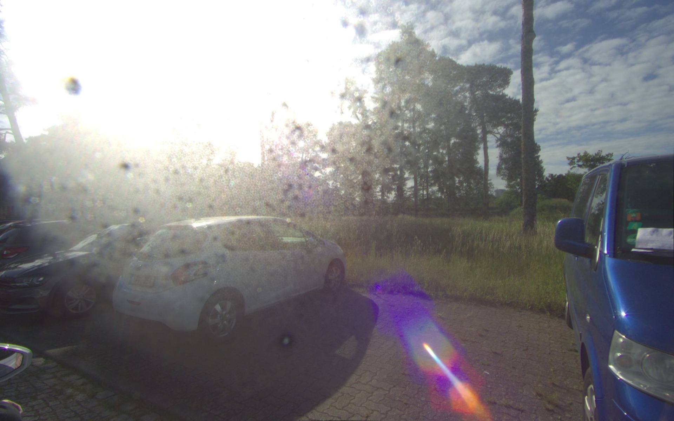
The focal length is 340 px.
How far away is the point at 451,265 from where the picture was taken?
812cm

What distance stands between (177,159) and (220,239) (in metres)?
34.5

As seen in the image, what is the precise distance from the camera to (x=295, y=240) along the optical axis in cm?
548

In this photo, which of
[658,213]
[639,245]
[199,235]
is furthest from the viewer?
[199,235]

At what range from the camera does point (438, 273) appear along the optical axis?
6.52 m

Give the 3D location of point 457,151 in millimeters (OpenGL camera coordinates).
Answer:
(16581, 8667, -47503)

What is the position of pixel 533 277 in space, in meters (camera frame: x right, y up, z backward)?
(3.55, -1.05, -6.23)

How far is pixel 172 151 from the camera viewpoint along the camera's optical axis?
108ft

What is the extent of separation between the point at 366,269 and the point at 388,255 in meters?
2.48

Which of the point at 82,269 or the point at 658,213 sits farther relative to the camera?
the point at 82,269

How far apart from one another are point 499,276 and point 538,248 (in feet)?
3.30

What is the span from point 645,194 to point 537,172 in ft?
38.6

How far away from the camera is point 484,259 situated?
719 centimetres

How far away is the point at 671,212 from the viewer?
2752 millimetres

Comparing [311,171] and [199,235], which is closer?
[199,235]

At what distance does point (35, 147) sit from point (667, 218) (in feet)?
77.5

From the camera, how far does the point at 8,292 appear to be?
4.88 m

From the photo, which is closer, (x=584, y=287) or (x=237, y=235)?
(x=237, y=235)

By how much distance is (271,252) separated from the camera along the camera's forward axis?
4.92m

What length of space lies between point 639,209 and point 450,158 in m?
44.2

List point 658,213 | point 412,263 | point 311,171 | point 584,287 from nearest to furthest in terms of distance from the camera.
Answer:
point 658,213, point 584,287, point 412,263, point 311,171

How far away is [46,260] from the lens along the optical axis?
5279 millimetres

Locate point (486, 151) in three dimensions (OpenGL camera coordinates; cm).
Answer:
(1844, 774, -4258)
